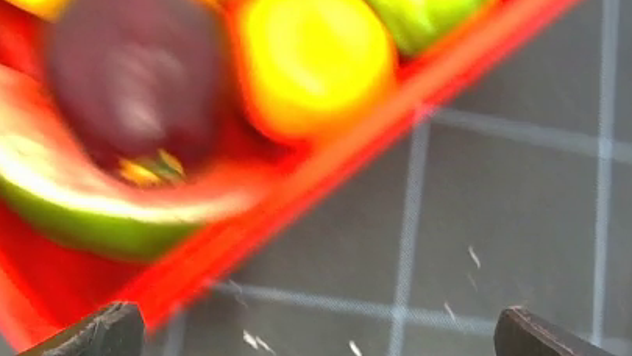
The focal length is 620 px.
What horizontal direction, left or right, takes the dark red fruit at column 138, row 49 to the orange at column 316, row 53 in this picture?
right
Determine whether a 0.3 metres forward translation of the gripper moves the fingertips beyond the point level with the orange at column 316, row 53.
yes
